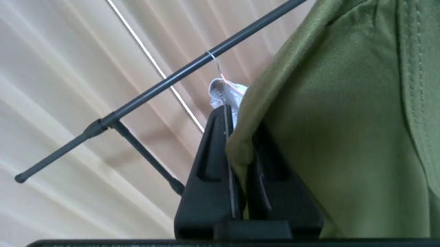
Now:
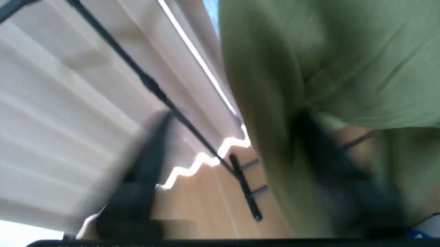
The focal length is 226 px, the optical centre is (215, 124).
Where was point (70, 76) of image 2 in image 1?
[107, 170]
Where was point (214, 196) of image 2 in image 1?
out of view
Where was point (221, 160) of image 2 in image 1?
out of view
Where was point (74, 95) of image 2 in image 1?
[108, 186]
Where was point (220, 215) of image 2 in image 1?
out of view
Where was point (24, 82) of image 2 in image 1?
[68, 177]
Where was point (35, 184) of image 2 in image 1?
out of view
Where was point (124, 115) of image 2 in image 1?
[149, 202]
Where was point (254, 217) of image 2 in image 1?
out of view
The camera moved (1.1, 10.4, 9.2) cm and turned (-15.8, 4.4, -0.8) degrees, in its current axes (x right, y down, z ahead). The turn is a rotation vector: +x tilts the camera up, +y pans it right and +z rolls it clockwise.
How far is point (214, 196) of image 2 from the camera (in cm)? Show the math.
Same point in image 1: out of view, so can't triangulate
Depth ≈ 126.4 cm
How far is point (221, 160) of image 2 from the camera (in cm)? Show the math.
Same point in image 1: out of view, so can't triangulate
Depth ≈ 96.3 cm
